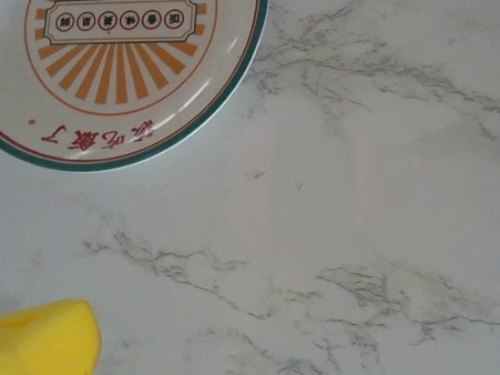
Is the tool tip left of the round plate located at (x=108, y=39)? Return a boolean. False
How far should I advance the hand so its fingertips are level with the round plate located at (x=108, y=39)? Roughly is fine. 0.21 m
